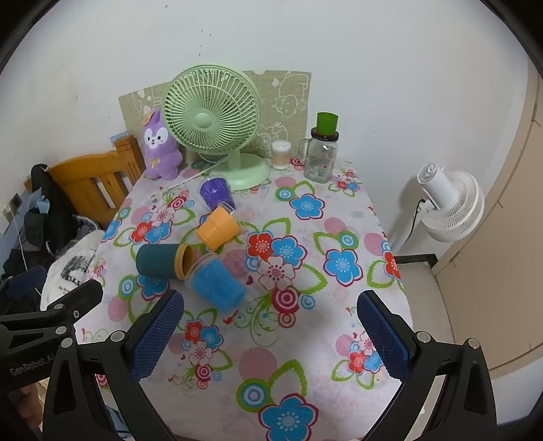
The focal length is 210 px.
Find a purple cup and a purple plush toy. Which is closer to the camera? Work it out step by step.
Purple cup: pixel (213, 190), depth ≈ 45.2 cm
Purple plush toy: pixel (163, 155), depth ≈ 53.4 cm
Compare the depths: 45.2 < 53.4
Answer: purple cup
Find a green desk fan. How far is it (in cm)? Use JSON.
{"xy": [212, 112], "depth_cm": 34.3}
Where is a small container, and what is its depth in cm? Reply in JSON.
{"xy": [208, 276], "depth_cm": 30.7}
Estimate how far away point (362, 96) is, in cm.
48.9
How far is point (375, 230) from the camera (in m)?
0.453
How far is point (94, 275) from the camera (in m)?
0.361
